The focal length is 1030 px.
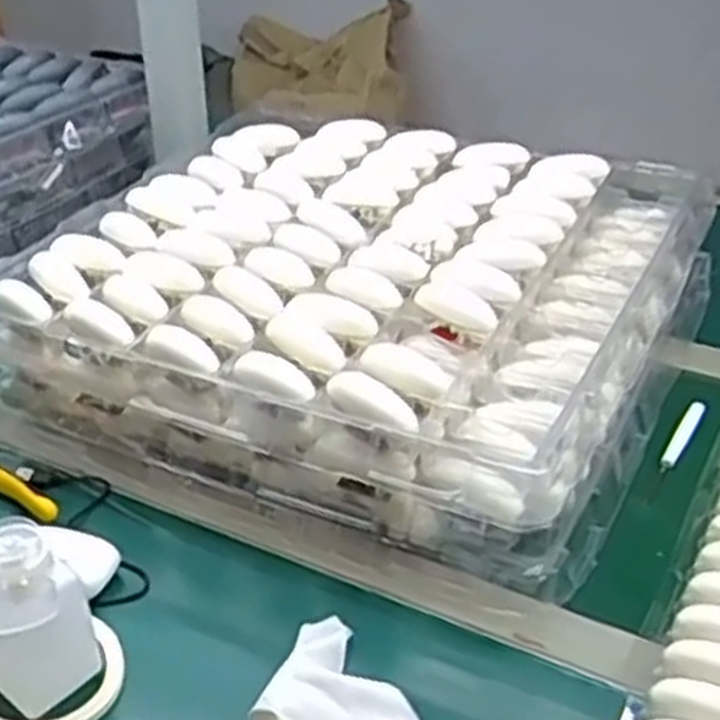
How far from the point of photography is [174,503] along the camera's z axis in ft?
2.299

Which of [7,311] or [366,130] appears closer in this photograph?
[7,311]

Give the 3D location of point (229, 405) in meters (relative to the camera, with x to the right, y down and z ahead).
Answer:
(-0.085, 0.030, 0.655)

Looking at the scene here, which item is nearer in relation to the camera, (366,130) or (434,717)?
(434,717)

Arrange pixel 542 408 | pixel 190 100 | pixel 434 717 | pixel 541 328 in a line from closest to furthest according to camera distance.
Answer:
pixel 434 717 → pixel 542 408 → pixel 541 328 → pixel 190 100

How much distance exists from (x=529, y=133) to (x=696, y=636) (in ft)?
5.440

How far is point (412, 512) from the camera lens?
647mm

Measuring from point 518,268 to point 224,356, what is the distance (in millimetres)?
234

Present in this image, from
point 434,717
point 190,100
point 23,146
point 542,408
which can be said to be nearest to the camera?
point 434,717

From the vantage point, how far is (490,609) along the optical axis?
0.621 m

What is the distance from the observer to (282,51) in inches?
79.61

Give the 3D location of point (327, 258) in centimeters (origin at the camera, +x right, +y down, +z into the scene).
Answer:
(-2.6, -7.6, 78.0)

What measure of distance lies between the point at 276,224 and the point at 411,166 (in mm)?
149

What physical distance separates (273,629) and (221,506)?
0.328 ft

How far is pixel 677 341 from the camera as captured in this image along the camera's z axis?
86.6 centimetres

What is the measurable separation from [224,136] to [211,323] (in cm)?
32.6

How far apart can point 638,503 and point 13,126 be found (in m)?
0.600

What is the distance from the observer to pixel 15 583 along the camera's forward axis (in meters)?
0.503

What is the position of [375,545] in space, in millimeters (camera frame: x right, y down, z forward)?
(9, 120, 655)

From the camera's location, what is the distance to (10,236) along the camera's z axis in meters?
0.895

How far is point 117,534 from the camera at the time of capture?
671 millimetres

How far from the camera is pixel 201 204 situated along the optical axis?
0.860 m
